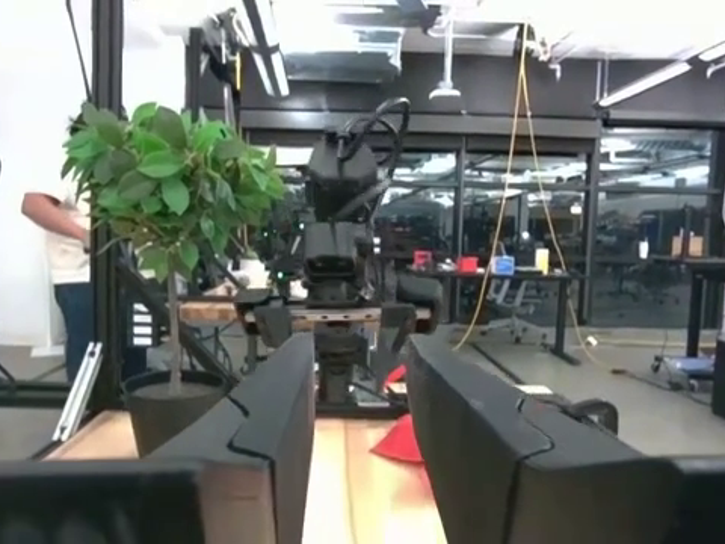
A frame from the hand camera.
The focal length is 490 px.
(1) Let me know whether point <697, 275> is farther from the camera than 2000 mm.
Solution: yes
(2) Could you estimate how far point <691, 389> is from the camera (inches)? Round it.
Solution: about 148 in
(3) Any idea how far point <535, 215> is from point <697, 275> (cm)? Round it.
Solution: about 162 cm
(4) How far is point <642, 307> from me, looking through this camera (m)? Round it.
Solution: about 5.16 m
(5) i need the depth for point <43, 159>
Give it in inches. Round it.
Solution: about 137 in
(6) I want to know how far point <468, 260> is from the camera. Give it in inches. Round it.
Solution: about 182 in
